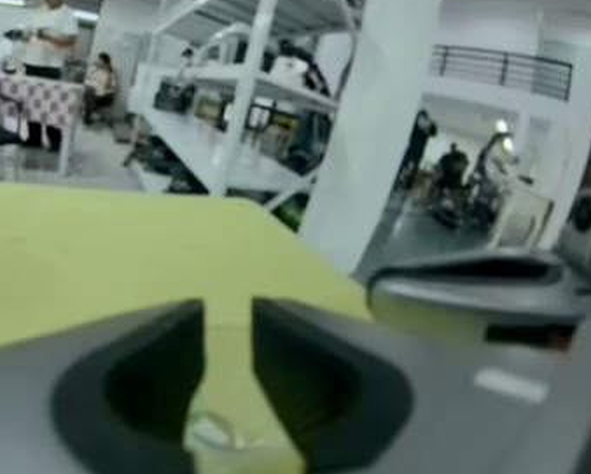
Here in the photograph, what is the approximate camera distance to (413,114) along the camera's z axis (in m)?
1.013

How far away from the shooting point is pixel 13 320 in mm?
170

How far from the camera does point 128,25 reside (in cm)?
313.6

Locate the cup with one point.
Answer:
(212, 432)

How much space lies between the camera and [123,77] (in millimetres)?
3596

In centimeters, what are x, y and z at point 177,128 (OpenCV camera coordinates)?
(-80.7, -74.3, 159.2)

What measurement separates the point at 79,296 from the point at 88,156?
277.1 cm

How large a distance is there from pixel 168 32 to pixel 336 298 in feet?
8.001

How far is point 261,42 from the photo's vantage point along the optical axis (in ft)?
2.223

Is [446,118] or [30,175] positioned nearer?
[30,175]

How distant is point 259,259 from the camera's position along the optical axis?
1.500 ft

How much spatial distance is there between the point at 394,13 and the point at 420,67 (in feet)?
0.783

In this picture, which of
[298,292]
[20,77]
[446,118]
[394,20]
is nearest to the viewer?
[298,292]

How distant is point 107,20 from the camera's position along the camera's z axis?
2863 millimetres

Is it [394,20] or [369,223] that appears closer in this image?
[394,20]

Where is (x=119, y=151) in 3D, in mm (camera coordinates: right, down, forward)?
(-2111, -978, 2596)

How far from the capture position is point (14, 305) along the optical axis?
0.181 meters

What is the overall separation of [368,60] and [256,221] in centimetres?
80.0
